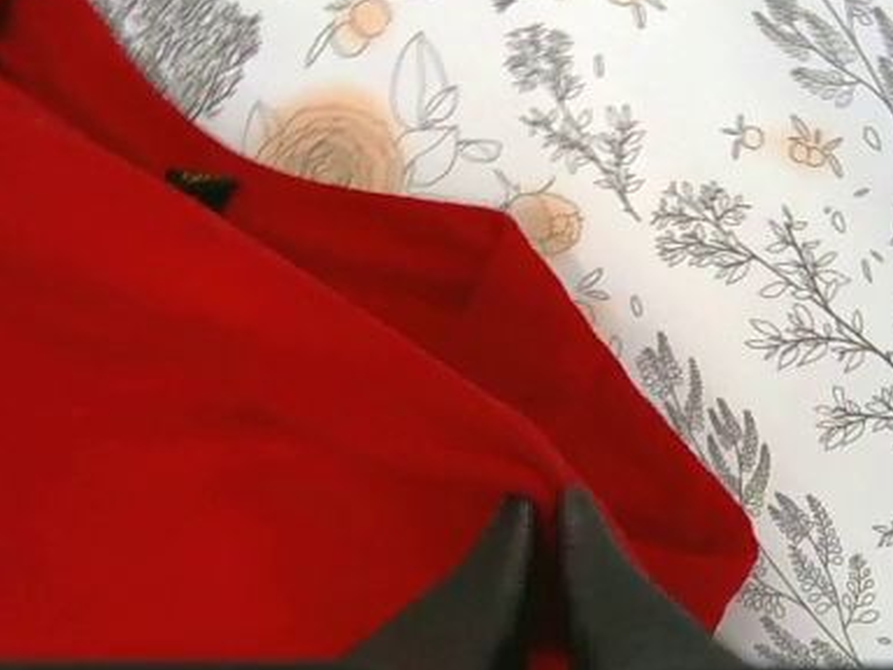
Question: Please say distance from gripper finger tip until the red cloth at [124, 424]. (Unit: mm)
Answer: 115 mm.

